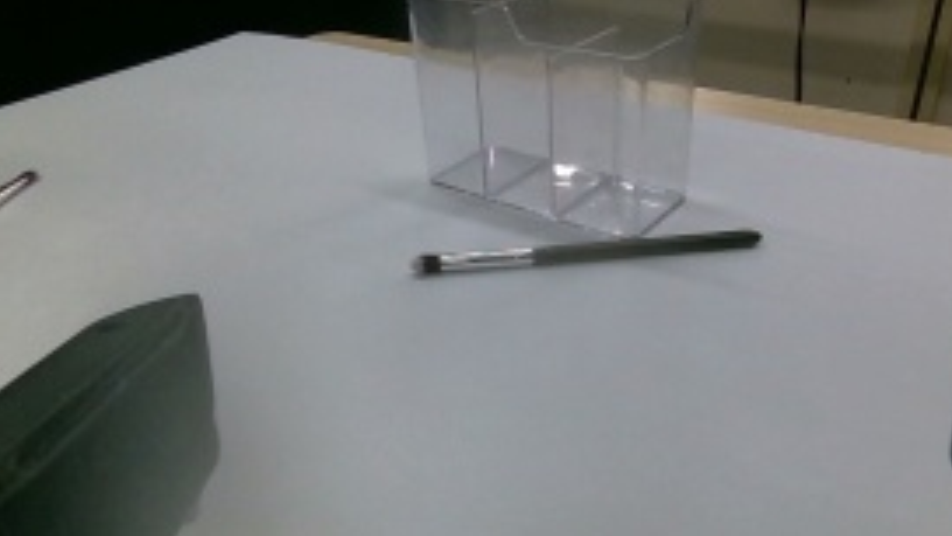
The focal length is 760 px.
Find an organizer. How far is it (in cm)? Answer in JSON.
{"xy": [554, 50], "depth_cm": 31.9}
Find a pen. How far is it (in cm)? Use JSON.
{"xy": [1, 194], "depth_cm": 42.1}
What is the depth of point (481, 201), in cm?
38.9
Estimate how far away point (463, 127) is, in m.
0.375
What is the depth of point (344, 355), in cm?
28.5
